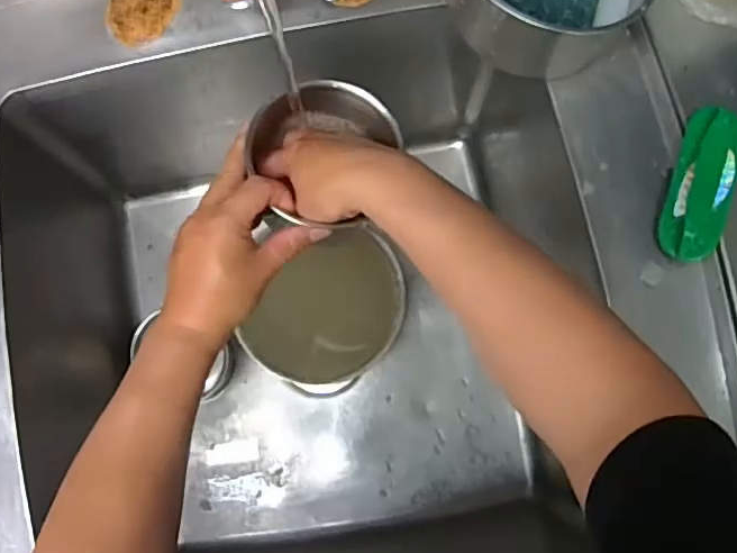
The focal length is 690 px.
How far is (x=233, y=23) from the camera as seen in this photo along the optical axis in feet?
1.925

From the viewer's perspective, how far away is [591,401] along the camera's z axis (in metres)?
0.374

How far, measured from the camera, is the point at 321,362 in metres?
1.886

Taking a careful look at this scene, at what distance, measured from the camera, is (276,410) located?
2.904 ft

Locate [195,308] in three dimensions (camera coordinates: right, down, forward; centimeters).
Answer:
(-11.8, 2.3, 46.5)

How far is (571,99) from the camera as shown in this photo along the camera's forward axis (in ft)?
1.890

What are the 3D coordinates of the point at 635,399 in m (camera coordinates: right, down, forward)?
(0.151, 0.071, 0.367)

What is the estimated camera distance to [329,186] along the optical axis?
48.2cm

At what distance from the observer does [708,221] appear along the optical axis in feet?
1.672

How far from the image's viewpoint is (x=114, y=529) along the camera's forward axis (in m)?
0.369

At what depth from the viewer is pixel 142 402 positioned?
421 millimetres
